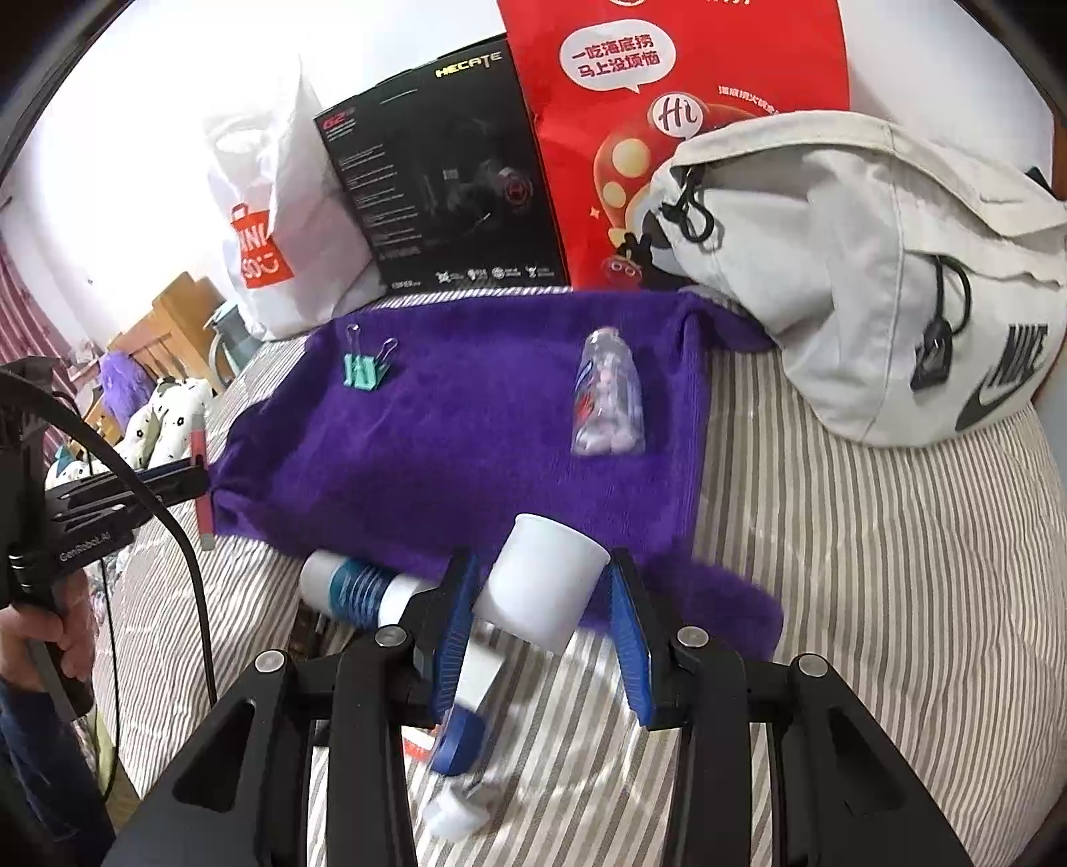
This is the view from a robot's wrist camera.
The width across the white cup @ (546, 570) works out to 2.8 cm.
Out of the green binder clip and the purple towel @ (401, 473), closest to the camera is the purple towel.
By my estimate, the white cup @ (546, 570) is 10.5 cm from the camera.
